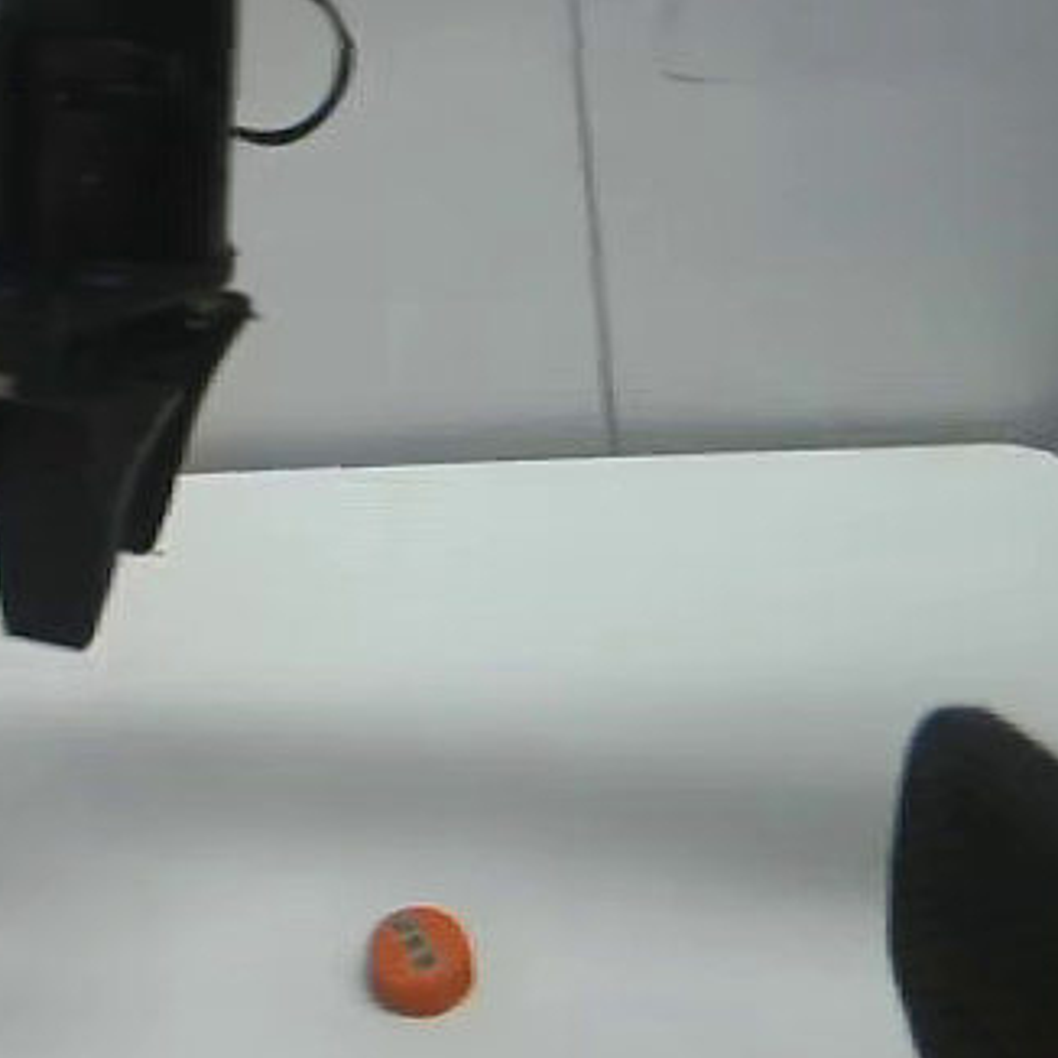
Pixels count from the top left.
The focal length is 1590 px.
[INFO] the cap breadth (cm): 3
